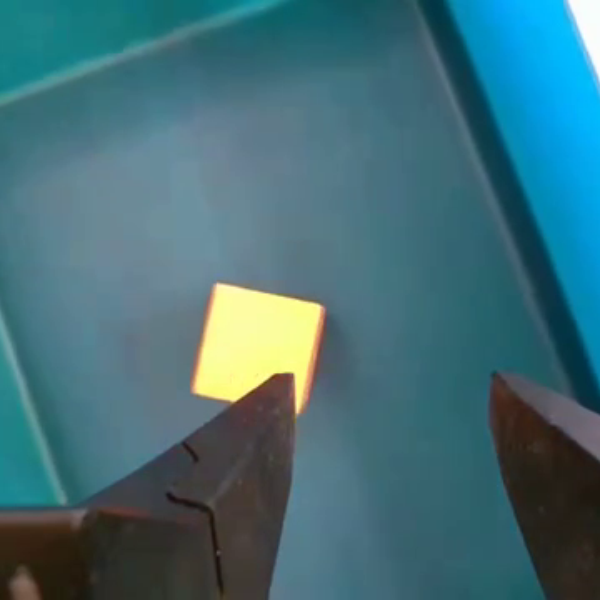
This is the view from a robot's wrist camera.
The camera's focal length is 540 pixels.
> Report the distance the yellow block seen at (260,340) lies ahead of the fingertips along the gripper's heading.
A. 7.5 cm
B. 3.6 cm
C. 33.1 cm
D. 15.8 cm
B.
> what sideways move puts the gripper in line with the yellow block seen at (260,340)?
A. 3.4 cm to the right
B. 3.4 cm to the left
B.
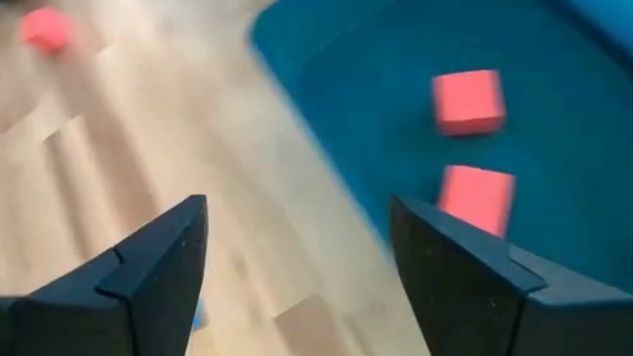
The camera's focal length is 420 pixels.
> Report the distance the red block seen at (476,195) lies ahead of the fingertips along the gripper's heading.
A. 4.2 cm
B. 11.2 cm
C. 6.8 cm
D. 18.2 cm
B.
> what sideways move puts the gripper in line with the red block seen at (476,195)?
A. 10.9 cm to the left
B. 10.9 cm to the right
B.
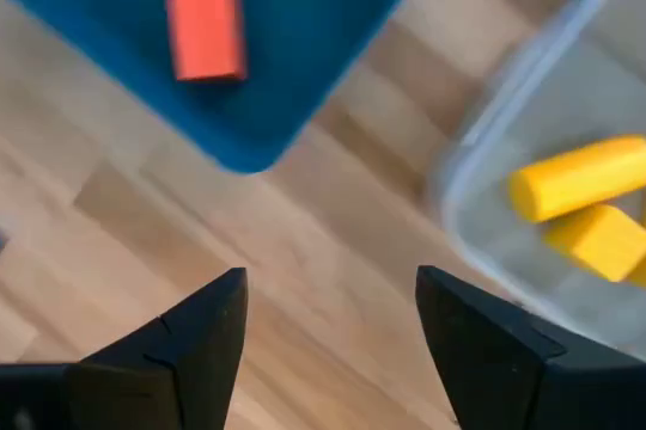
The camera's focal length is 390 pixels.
> Report the distance the small yellow block seen at (598,237) lies ahead of the fingertips along the gripper's heading.
A. 2.4 cm
B. 5.7 cm
C. 3.7 cm
D. 8.6 cm
D.
> what sideways move puts the gripper in line with the blue bin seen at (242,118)?
A. 4.5 cm to the left
B. 4.5 cm to the right
A.
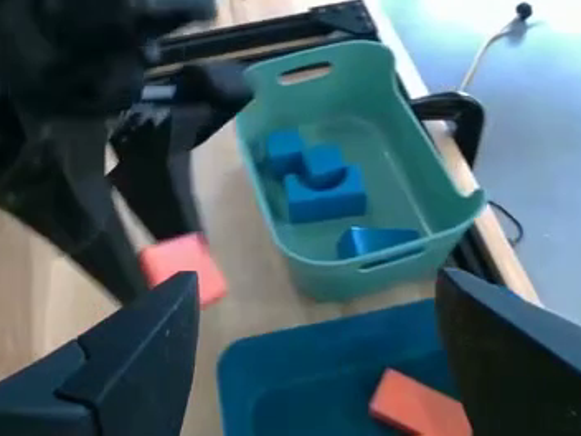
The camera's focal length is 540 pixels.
> Report the distance the blue bin seen at (301,372) lies ahead of the fingertips along the gripper's heading.
A. 19.8 cm
B. 33.7 cm
A.
> what sideways move puts the gripper in line with the teal bin seen at (330,96)?
A. 4.1 cm to the left
B. 4.1 cm to the right
B.
